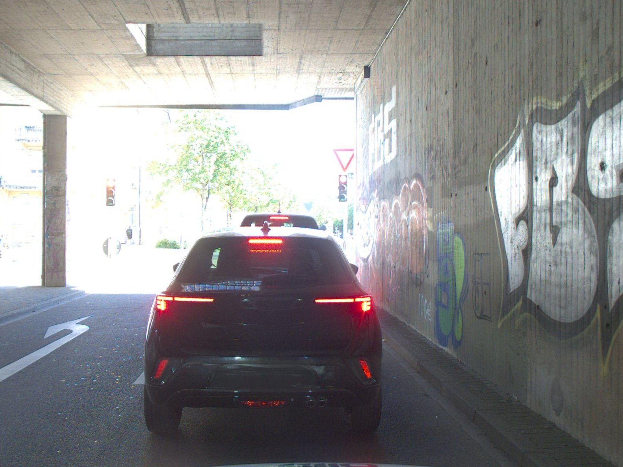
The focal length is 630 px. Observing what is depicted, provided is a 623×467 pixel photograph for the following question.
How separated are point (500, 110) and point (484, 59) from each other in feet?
2.47

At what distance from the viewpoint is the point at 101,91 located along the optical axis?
15.2m

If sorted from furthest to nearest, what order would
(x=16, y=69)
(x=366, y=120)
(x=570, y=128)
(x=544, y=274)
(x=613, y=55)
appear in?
(x=366, y=120)
(x=16, y=69)
(x=544, y=274)
(x=570, y=128)
(x=613, y=55)

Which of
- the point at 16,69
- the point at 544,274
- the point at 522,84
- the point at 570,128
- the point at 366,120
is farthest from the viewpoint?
the point at 366,120

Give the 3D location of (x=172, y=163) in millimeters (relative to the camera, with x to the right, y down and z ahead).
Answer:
(-12553, -6044, 56385)

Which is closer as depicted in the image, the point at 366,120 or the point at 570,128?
the point at 570,128

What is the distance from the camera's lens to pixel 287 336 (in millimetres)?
4291

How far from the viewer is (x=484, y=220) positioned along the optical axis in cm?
651

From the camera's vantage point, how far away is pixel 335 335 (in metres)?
4.32

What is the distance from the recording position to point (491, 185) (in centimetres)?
634

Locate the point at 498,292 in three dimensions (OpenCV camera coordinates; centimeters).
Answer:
(181, 55, 614)

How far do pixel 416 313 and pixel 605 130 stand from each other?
5631mm

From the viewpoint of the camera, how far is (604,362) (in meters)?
4.24

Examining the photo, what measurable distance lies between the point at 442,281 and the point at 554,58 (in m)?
3.63

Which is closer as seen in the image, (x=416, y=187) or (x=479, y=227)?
(x=479, y=227)

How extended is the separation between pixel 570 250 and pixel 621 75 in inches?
49.8

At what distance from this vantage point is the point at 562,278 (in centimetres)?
483

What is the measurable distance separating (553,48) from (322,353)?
9.57 feet

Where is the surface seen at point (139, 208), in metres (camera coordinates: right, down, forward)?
(-16.49, -2.27, 59.96)

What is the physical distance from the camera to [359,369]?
174 inches

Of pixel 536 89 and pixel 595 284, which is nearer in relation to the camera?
pixel 595 284

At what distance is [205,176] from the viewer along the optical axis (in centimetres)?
5311

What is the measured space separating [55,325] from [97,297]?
4.32 meters
